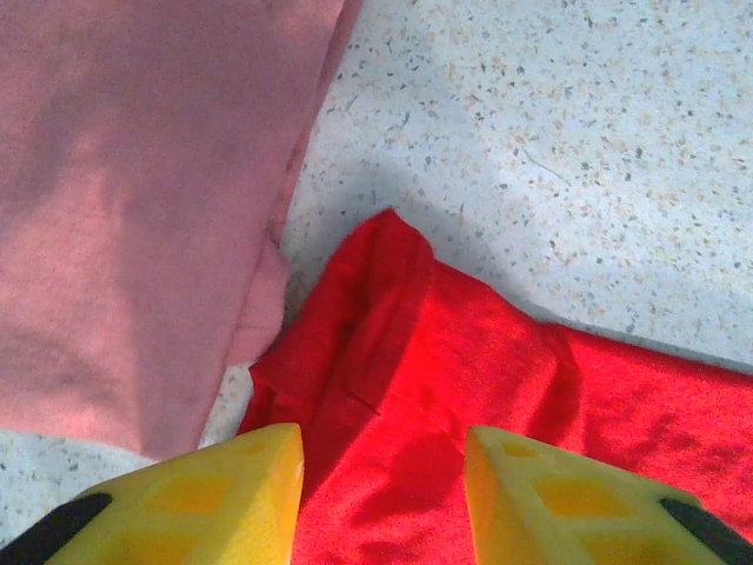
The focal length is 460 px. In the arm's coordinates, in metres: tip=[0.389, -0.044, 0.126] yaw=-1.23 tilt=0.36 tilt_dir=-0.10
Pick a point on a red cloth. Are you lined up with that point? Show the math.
Red cloth: at (393, 338)
Spot straight below the gripper: (347, 335)
Error right in the picture ≈ 0.017 m
Error up in the picture ≈ -0.001 m
Picture right, in the arm's axes = (cos(yaw), sin(yaw)) = (cos(-1.23), sin(-1.23)) = (0.334, -0.942)
Picture up, in the arm's axes = (-sin(yaw), cos(yaw)) = (0.942, 0.334)
Move = error right × picture right + error up × picture up = 0.017 × (0.334, -0.942) + (-0.001) × (0.942, 0.334) = (0.005, -0.016) m
Target = tip + move = (0.389, -0.044) + (0.005, -0.016) = (0.394, -0.060) m
Distance to move = √(0.005² + (-0.016)²) = 0.017 m
Lined up (within 0.02 m)? 0.017 < 0.02, so yes
